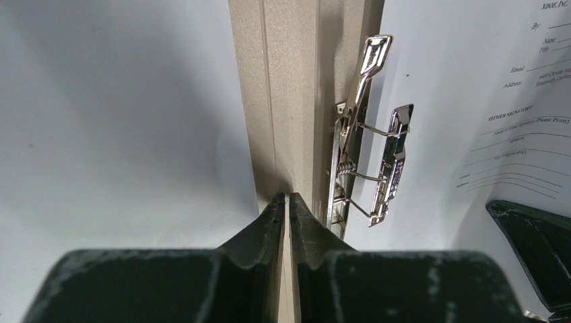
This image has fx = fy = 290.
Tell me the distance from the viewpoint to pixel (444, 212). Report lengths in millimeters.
224mm
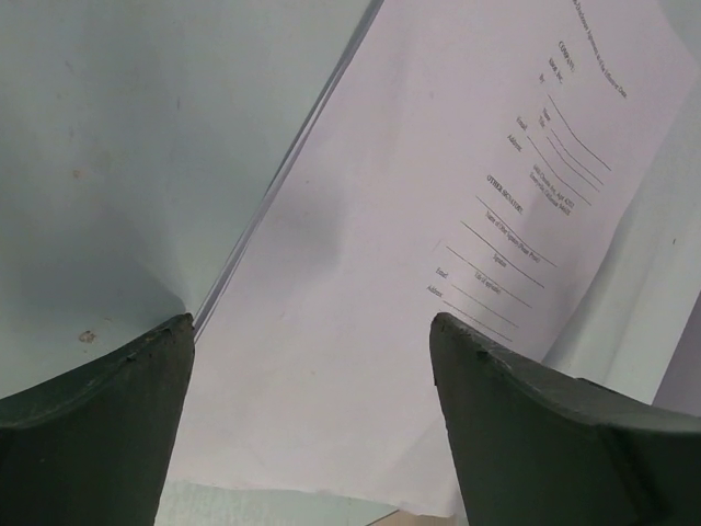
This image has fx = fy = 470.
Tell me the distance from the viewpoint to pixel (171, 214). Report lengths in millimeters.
114mm
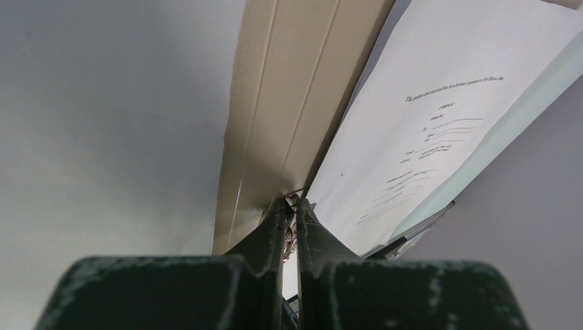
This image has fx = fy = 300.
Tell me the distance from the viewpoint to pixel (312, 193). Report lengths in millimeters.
157mm
